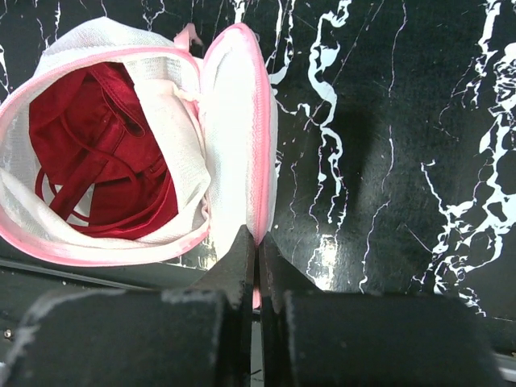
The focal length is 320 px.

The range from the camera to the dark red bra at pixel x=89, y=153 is 241 millimetres.
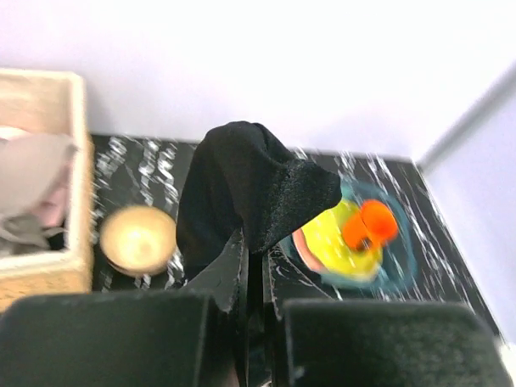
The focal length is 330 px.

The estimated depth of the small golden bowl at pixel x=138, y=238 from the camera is 614 millimetres.
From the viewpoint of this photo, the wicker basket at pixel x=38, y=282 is 457 millimetres away.
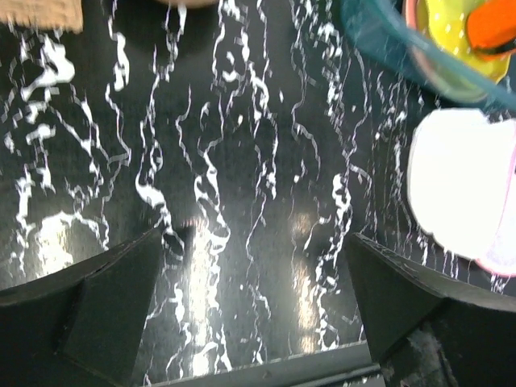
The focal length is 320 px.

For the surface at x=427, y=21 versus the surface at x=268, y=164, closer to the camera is the surface at x=268, y=164.
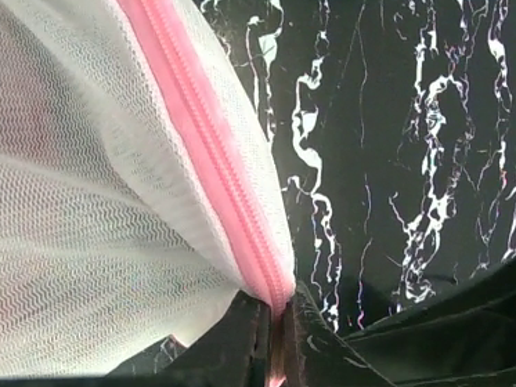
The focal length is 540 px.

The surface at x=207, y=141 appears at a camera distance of 123 millimetres.
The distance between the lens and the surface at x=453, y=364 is 212 millimetres.
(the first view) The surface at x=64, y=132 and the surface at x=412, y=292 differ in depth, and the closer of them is the surface at x=64, y=132.
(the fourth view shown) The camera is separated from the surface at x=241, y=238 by 124 millimetres.
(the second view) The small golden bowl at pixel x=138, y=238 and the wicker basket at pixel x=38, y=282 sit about 181 millimetres from each other.
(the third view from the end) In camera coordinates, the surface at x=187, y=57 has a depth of 625 millimetres.
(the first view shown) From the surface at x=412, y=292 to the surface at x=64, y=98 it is 309 millimetres.
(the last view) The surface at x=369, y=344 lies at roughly 215 millimetres from the camera.
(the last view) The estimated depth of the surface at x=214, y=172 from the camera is 124 millimetres.
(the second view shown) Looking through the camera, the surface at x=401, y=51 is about 679 millimetres away.
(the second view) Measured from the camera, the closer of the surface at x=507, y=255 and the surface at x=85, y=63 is the surface at x=85, y=63.
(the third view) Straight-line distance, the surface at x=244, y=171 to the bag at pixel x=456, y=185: 251 millimetres.
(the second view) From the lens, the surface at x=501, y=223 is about 771 millimetres away.
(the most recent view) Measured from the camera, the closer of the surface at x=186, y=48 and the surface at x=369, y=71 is the surface at x=186, y=48.
